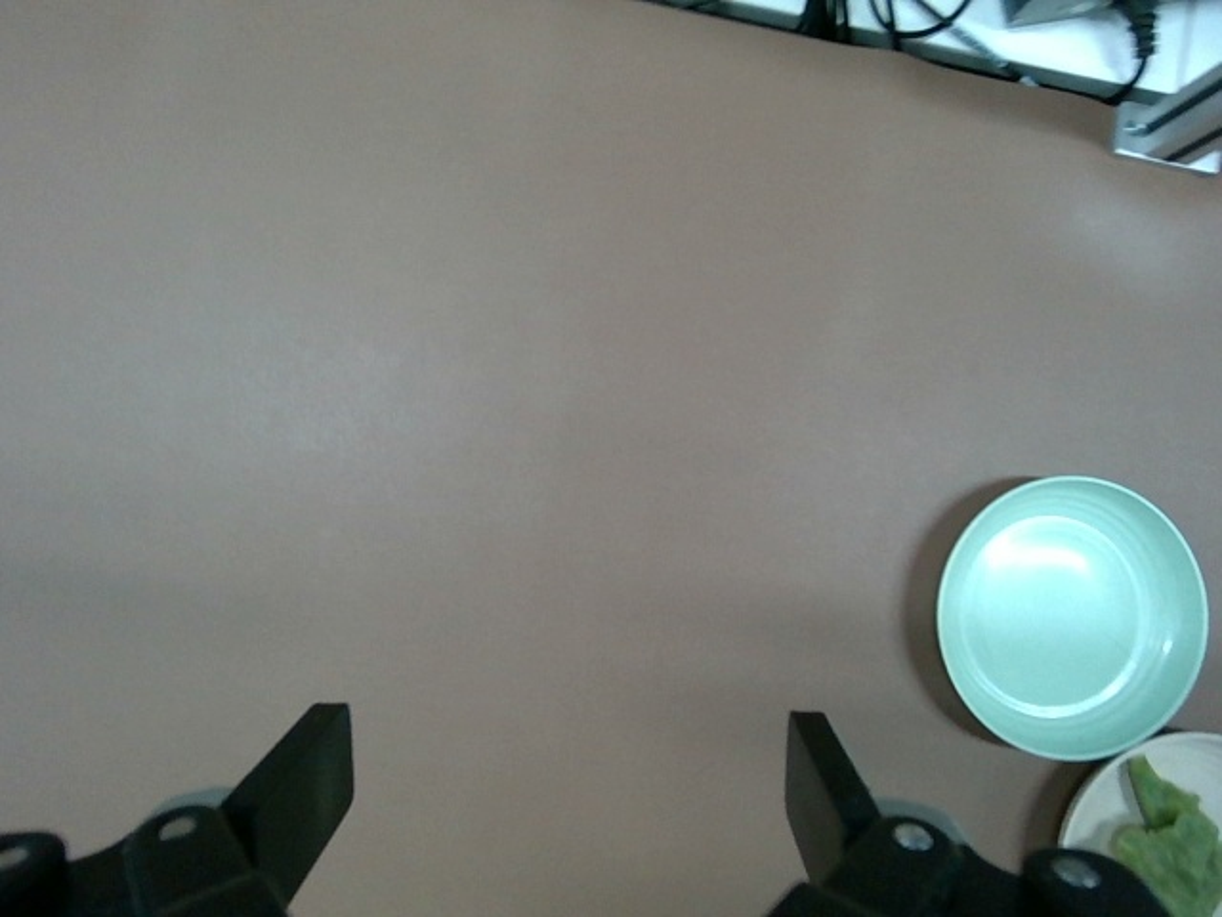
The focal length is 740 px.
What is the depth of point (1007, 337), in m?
0.55
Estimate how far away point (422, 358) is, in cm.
51.8
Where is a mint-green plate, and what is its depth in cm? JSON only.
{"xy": [1072, 600], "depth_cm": 53.6}
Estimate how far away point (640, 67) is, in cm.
53.5
